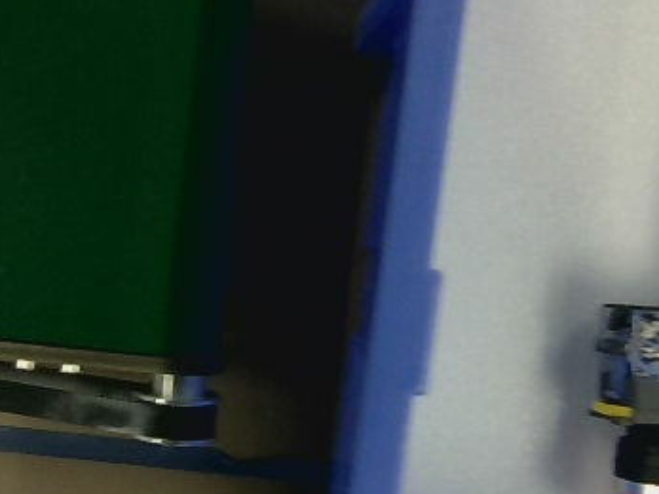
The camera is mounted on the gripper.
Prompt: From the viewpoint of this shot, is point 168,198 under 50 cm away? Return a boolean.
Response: True

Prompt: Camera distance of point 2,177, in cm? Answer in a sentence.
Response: Point 2,177 has a depth from the camera of 26.4 cm.

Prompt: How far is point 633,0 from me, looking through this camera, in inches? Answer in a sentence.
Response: The depth of point 633,0 is 12.6 in.

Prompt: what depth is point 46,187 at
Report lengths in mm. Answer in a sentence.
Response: Relative to the camera, point 46,187 sits at a depth of 265 mm.

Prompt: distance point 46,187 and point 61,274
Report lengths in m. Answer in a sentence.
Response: A string stretched from point 46,187 to point 61,274 would measure 0.027 m.

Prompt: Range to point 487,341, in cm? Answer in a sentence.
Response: Point 487,341 is at a depth of 32.0 cm.

